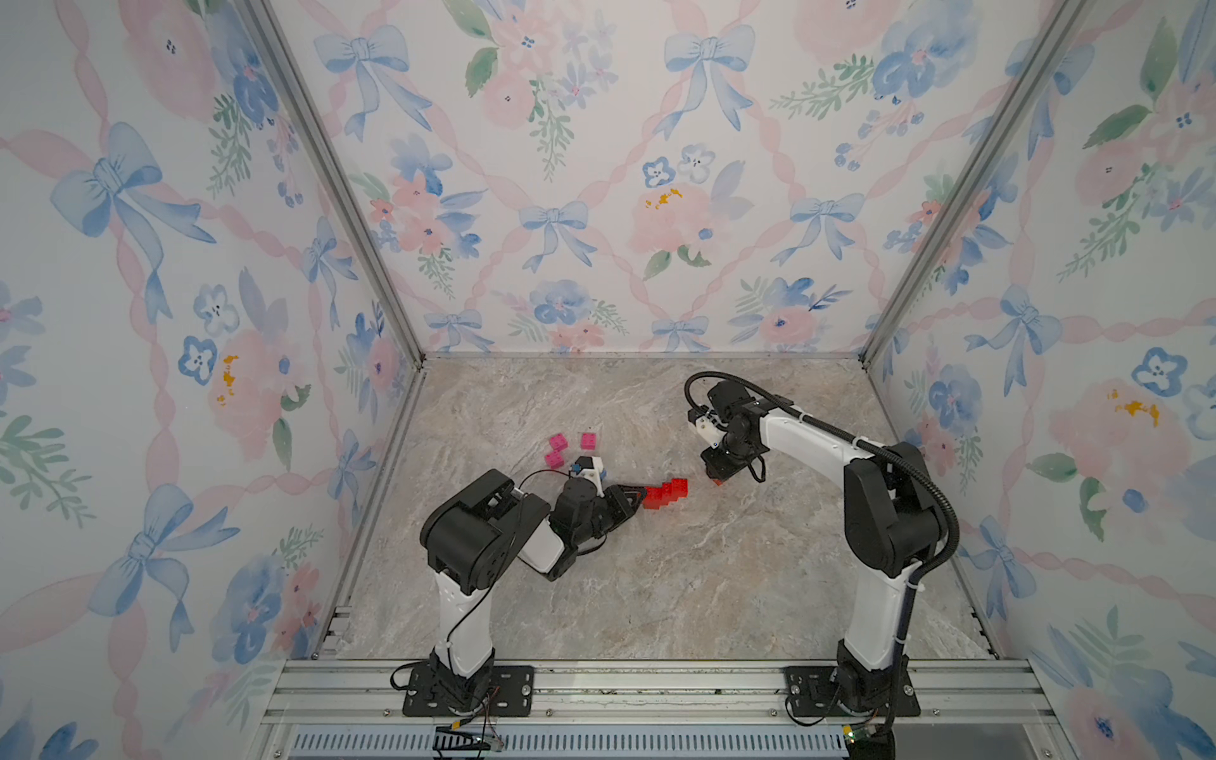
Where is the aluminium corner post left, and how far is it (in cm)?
(263, 11), 69.2 cm
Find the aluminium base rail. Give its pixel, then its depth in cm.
(586, 709), 74.7 cm
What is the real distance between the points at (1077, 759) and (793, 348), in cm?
90.4
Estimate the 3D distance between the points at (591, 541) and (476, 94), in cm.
80.1
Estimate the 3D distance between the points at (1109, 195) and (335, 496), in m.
1.343
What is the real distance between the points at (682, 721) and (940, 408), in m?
0.804
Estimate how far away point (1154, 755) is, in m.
0.604
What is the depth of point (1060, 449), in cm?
72.4
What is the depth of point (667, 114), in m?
0.834
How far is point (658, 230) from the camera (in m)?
1.000
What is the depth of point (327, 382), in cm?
87.9
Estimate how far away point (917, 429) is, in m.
1.081
